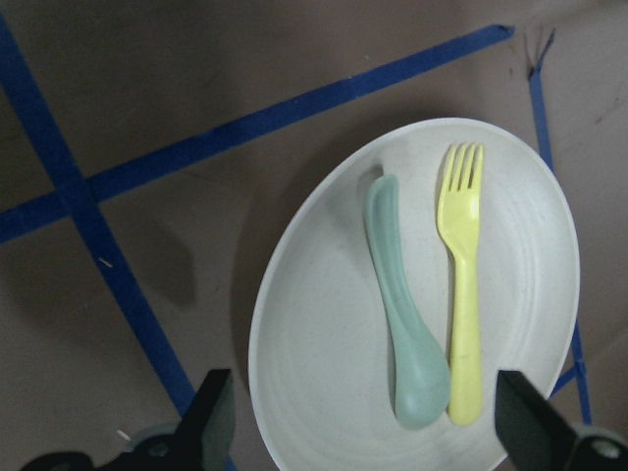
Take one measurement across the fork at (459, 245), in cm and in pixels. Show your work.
Actual size ≈ 15.9 cm
Edges: (459, 424), (460, 144)
Size in the image = √((460 - 459)² + (424 - 144)²) = 280 px
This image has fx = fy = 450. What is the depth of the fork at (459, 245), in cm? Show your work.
Depth = focal length · actual size / size in the image = 450 · 15.9 / 280 = 25.6 cm
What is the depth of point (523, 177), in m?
0.247
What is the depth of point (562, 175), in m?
0.290
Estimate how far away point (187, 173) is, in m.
0.185
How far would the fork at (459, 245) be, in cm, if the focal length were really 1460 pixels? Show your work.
Depth = focal length · actual size / size in the image = 1460 · 15.9 / 280 = 82.9 cm
